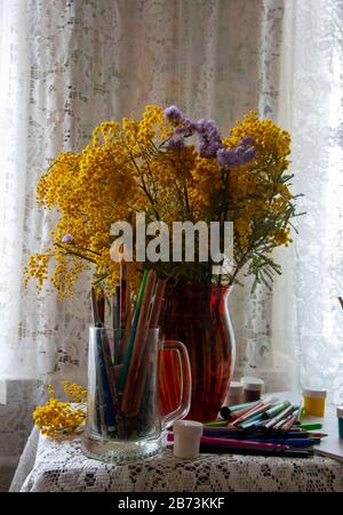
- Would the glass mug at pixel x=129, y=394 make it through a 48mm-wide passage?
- nope
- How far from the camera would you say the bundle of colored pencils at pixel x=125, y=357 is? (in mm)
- approx. 955mm
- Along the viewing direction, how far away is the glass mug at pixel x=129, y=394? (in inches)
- approx. 36.9in
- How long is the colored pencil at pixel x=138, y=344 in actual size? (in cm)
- approx. 15.9cm
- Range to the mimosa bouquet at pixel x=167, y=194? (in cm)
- approx. 106.1cm
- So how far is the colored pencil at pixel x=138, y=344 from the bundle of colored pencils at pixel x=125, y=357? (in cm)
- approx. 2.2cm
